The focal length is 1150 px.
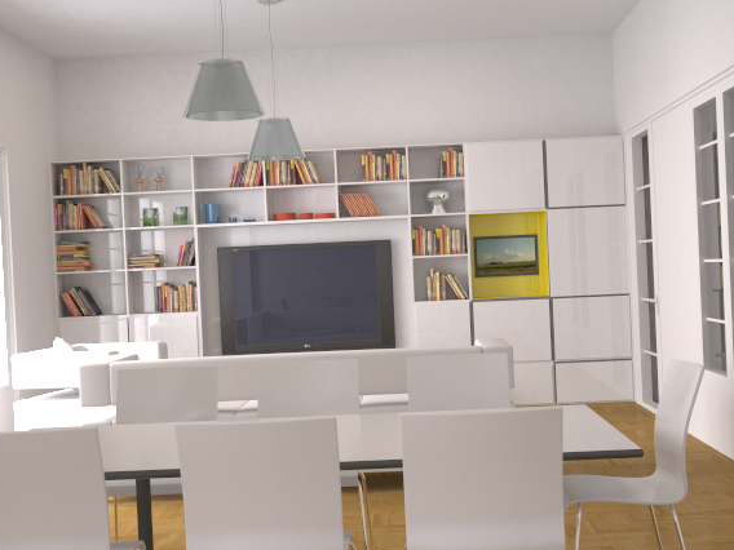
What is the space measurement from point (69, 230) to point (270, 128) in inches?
113

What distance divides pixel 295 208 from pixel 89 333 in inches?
88.9

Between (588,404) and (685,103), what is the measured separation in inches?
132

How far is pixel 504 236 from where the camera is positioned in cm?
1092

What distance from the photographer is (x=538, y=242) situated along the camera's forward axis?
10.9m

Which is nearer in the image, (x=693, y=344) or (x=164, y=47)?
(x=693, y=344)

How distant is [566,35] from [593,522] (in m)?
6.30

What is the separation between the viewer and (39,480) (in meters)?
3.39

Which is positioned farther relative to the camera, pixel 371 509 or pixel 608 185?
pixel 608 185

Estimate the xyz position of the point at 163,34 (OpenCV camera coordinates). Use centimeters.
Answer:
(-180, -213, 1018)

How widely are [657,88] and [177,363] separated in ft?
15.0

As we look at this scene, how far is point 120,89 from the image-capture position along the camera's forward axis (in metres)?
11.1

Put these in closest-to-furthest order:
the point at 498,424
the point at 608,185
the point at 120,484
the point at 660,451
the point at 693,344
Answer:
the point at 498,424 → the point at 660,451 → the point at 120,484 → the point at 693,344 → the point at 608,185

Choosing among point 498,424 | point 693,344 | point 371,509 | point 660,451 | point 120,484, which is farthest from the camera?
point 693,344

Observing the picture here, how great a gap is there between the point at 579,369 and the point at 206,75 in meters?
5.48

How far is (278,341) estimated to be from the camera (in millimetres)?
10933

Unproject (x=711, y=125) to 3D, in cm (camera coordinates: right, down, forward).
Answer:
(234, -101, 773)

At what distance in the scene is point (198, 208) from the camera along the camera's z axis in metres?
10.9

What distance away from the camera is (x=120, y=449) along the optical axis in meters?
4.26

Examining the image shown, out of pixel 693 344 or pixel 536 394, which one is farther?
pixel 536 394

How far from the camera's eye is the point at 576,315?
1061 centimetres

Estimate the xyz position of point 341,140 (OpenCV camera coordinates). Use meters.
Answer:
(-0.24, -1.30, 11.07)

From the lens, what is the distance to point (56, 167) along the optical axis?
1097 centimetres
